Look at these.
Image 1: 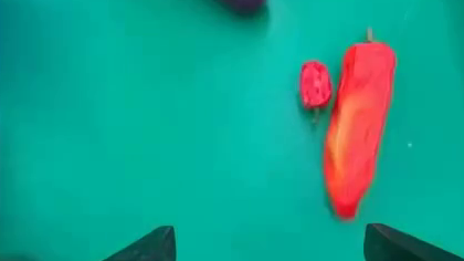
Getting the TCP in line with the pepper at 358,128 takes 82 millimetres to the right and 2 millimetres up.
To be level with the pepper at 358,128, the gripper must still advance 164 millimetres.
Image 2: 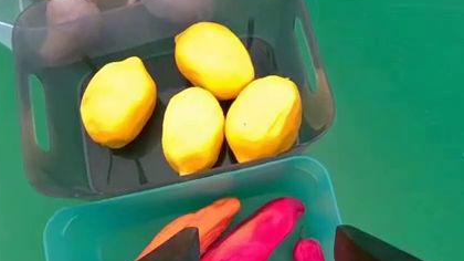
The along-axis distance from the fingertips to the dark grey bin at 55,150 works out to 167 millimetres.
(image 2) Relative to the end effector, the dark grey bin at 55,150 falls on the left.
